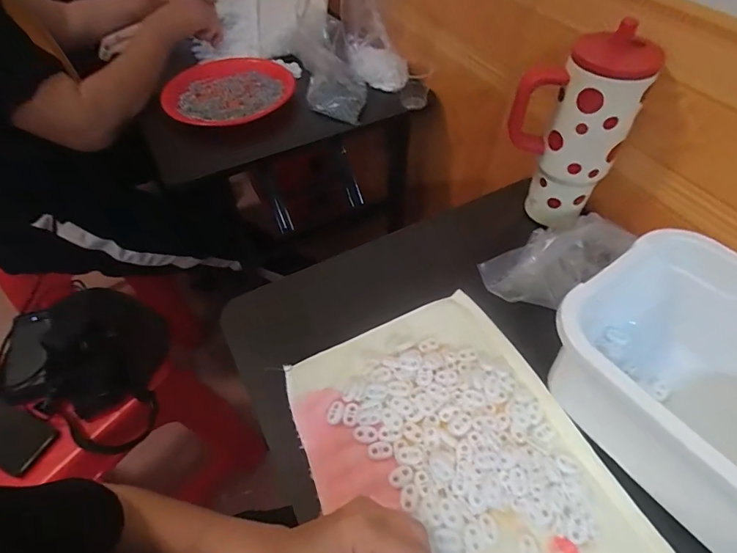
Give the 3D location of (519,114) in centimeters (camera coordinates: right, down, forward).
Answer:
(17.1, -18.3, 48.7)

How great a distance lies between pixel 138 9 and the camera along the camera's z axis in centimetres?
100.1

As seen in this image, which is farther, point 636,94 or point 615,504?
point 636,94

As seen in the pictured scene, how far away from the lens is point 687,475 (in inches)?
13.55

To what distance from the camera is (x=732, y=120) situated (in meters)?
0.416

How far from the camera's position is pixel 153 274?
1.043 meters

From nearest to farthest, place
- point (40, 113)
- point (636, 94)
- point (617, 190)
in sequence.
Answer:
point (636, 94) → point (617, 190) → point (40, 113)

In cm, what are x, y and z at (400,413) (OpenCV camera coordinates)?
(3.0, 12.9, 40.8)

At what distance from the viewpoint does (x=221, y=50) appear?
95.7 centimetres

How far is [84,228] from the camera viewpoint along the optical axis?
88.2cm

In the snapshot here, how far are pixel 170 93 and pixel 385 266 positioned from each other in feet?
1.912

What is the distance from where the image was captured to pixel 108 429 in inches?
28.28

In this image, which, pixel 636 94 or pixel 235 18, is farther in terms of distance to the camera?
pixel 235 18

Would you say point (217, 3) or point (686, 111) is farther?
point (217, 3)

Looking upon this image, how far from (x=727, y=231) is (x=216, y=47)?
98.0 cm

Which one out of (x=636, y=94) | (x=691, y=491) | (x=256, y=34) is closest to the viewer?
(x=691, y=491)

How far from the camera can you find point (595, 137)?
1.522 feet

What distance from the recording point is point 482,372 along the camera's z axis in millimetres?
432

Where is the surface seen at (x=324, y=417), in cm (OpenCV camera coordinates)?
(-4.2, 13.6, 41.4)

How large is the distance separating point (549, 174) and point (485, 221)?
0.101 meters

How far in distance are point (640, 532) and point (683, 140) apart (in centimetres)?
39.1

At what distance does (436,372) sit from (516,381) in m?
0.081

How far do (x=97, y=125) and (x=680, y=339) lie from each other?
957mm
